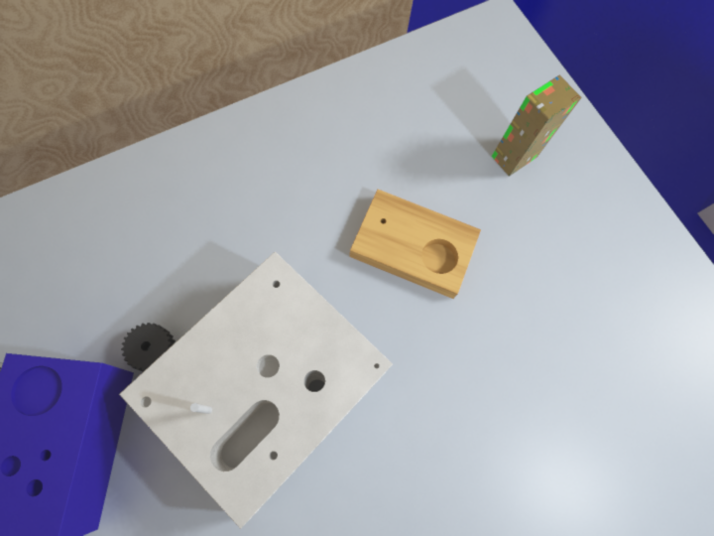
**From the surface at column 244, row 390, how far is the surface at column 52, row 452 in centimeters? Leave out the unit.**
15.3

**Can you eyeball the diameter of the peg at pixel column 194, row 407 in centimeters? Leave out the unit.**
0.6

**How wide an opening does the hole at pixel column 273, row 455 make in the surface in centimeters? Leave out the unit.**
0.7

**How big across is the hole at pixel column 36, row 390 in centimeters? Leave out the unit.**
3.9

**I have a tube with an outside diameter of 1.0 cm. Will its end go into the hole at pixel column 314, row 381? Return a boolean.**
true

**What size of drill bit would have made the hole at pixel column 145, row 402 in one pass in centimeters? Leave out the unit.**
0.9

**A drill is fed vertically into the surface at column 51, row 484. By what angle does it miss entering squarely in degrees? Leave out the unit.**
0

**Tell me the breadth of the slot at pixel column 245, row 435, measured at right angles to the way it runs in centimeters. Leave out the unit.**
2.5

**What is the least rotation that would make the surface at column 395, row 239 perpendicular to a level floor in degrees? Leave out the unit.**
90

